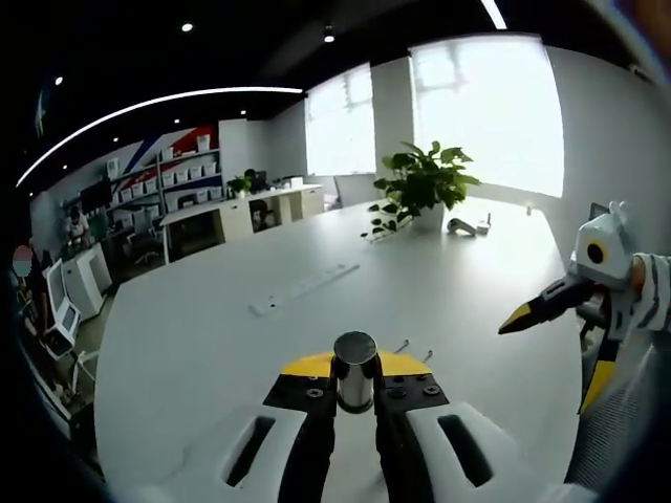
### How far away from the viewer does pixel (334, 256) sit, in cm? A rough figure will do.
Around 66 centimeters.

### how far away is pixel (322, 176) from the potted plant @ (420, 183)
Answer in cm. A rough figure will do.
Approximately 335 centimeters.

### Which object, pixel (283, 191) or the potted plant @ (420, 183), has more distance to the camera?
It's pixel (283, 191).

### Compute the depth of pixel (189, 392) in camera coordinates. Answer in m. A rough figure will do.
I'd say 0.22 meters.

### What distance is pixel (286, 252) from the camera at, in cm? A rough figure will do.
Somewhere near 72 centimeters.

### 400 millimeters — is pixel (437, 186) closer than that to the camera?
no

